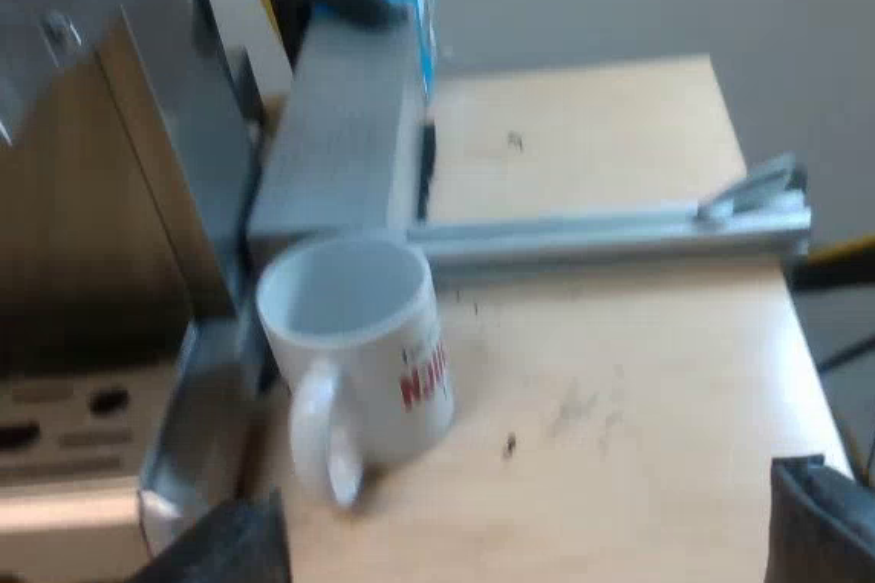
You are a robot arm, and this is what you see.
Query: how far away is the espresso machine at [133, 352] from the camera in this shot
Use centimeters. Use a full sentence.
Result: Along the camera's viewing axis, the espresso machine at [133, 352] is 46.5 cm out.
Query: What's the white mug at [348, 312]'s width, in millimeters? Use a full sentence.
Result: The real-world width of the white mug at [348, 312] is close to 74 mm.
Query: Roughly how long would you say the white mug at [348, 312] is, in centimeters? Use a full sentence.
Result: Measured along its longest side, the white mug at [348, 312] is about 11.5 cm.
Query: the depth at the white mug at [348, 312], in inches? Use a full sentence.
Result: The camera is separated from the white mug at [348, 312] by 18.6 in.
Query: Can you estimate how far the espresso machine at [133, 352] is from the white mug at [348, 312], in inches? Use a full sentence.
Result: Measured point to point, the white mug at [348, 312] and the espresso machine at [133, 352] are 4.2 in apart.
